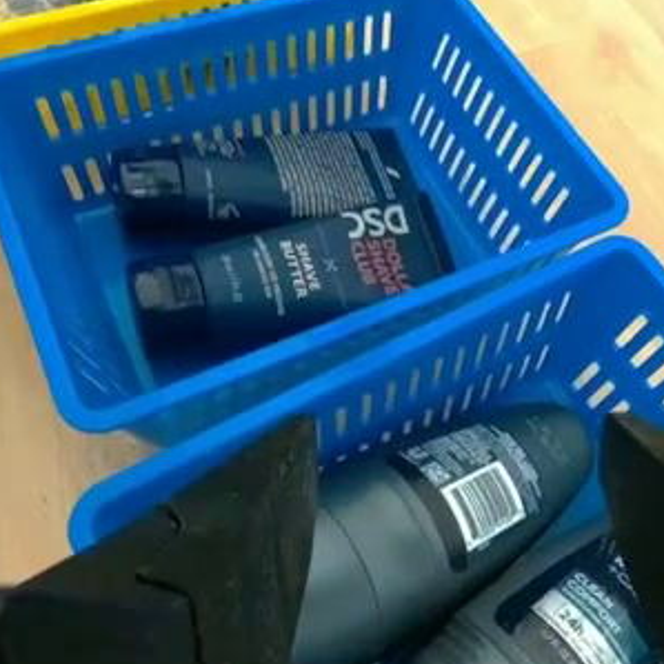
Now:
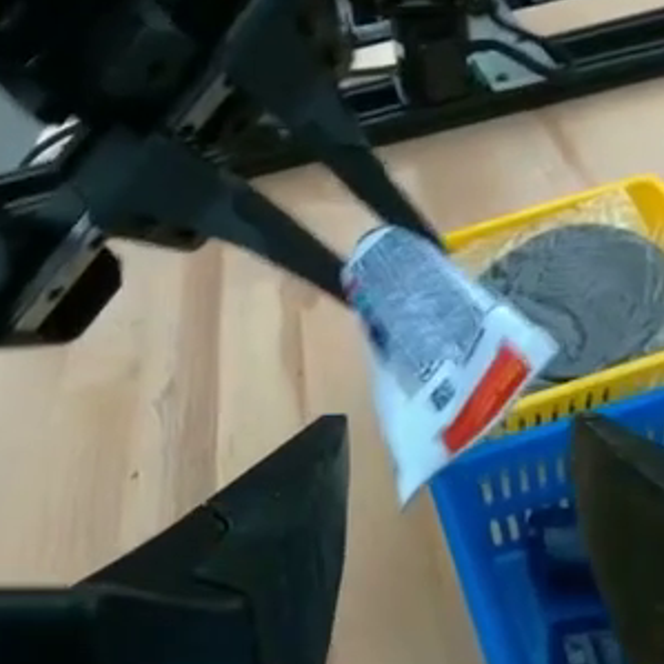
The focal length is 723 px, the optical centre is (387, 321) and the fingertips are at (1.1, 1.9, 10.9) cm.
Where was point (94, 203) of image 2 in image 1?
out of view
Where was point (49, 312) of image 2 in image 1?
out of view
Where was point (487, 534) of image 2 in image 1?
[61, 183]
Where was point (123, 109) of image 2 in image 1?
out of view
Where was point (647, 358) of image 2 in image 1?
out of view
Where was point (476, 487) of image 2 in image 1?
[35, 117]
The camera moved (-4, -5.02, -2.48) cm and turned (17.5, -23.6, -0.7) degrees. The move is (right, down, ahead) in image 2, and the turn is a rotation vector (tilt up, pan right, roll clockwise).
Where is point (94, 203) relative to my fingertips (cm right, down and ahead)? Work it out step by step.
In image 1: out of view, so can't triangulate
Estimated depth ≈ 17.7 cm
Right of the camera = (x - centre x) * depth / focal length = (94 - 387) * 17.7 / 723 = -7.2 cm
Down from the camera = (y - centre y) * depth / focal length = (203 - 321) * 17.7 / 723 = -2.9 cm
Offset = (right, down, depth) - fingertips = (-7.2, -2.9, 17.7) - (1.1, 1.9, 10.9) = (-8.3, -4.8, 6.8) cm
Between the fingers? no
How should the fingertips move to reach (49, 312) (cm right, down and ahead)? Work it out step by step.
In image 1: out of view, so can't triangulate
Estimated depth ≈ 20.7 cm
Right of the camera = (x - centre x) * depth / focal length = (49 - 387) * 20.7 / 723 = -9.7 cm
Down from the camera = (y - centre y) * depth / focal length = (312 - 321) * 20.7 / 723 = -0.3 cm
Offset = (right, down, depth) - fingertips = (-9.7, -0.3, 20.7) - (1.1, 1.9, 10.9) = (-10.8, -2.2, 9.8) cm
Between the fingers? no
